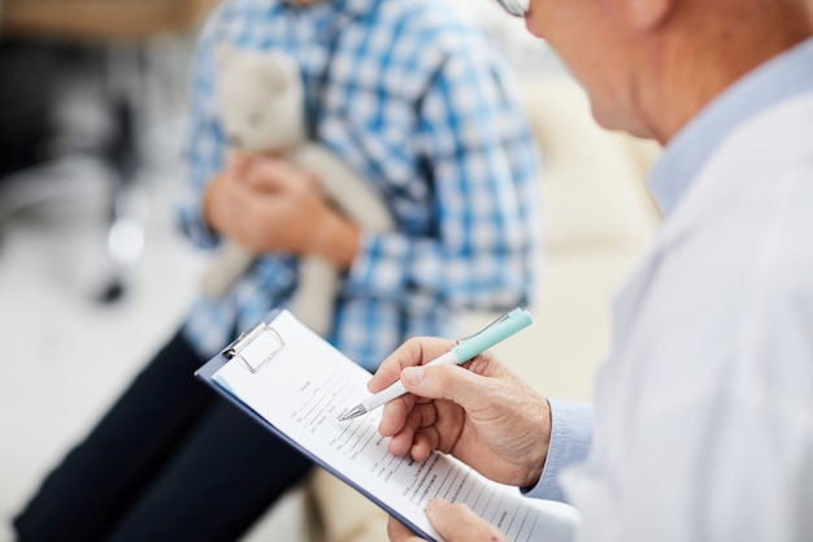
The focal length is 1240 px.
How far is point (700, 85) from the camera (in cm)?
71.0
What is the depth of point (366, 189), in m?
1.13
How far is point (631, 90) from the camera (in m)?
0.74
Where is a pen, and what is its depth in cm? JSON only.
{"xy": [452, 356], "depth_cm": 84.1}
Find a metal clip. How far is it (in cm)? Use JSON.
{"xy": [255, 346], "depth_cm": 84.6}
